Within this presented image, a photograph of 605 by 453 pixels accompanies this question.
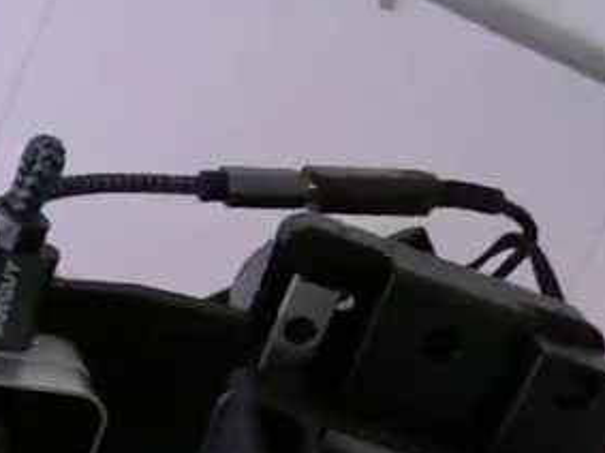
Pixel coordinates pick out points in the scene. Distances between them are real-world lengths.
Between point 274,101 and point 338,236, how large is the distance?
0.71m

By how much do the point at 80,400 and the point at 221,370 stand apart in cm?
3.3

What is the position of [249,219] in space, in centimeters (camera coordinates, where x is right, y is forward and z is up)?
(-5.5, 84.6, 0.7)

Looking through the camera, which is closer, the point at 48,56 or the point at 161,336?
the point at 161,336

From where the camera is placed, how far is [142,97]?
830 mm

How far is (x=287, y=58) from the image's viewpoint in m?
0.86

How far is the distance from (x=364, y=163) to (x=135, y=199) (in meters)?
0.23

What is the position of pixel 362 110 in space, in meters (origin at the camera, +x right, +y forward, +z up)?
(0.058, 0.869, 0.116)

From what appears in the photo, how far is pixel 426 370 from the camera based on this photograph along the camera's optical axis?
150mm

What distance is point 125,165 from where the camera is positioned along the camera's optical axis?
82.5cm

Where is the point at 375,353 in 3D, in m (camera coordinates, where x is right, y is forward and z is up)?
(0.013, 0.149, -0.023)

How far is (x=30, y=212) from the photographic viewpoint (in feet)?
0.45

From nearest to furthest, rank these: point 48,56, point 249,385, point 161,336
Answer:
point 249,385, point 161,336, point 48,56

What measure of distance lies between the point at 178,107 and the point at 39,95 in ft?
0.45

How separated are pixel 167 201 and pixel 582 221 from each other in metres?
0.43

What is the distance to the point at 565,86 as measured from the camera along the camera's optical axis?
35.72 inches

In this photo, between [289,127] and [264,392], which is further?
[289,127]

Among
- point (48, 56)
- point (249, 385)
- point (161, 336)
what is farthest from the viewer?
point (48, 56)

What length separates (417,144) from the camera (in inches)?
34.54

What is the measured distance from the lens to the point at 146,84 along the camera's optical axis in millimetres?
831

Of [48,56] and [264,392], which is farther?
[48,56]

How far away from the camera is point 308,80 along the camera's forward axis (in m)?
0.86

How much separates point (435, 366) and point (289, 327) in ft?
0.09
